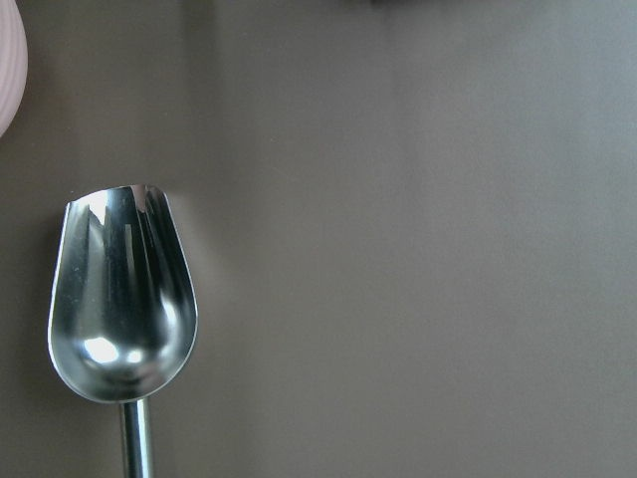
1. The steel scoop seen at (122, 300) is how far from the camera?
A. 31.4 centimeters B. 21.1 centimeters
A
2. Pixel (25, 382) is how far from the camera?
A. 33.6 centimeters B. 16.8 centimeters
A
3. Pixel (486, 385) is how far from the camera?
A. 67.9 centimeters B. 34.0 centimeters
B
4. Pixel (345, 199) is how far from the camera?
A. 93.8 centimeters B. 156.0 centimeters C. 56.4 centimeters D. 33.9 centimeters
D
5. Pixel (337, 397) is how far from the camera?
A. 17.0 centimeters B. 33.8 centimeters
B
